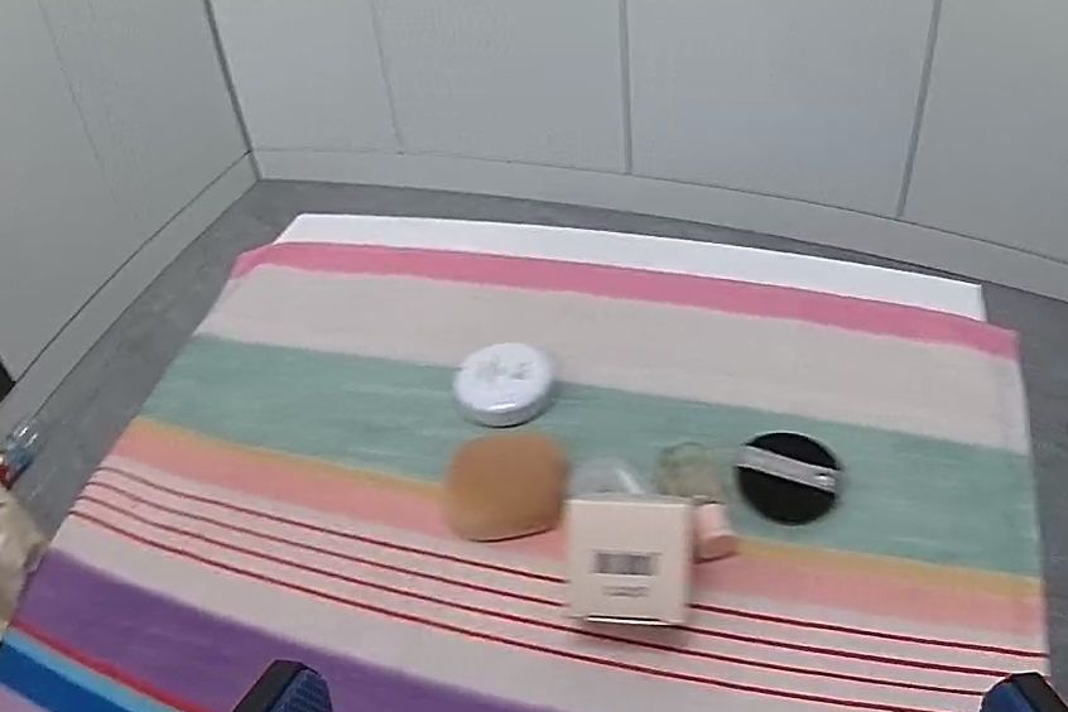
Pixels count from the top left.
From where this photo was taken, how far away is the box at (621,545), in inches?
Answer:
~12.7 in
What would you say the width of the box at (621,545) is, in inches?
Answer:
~2.0 in
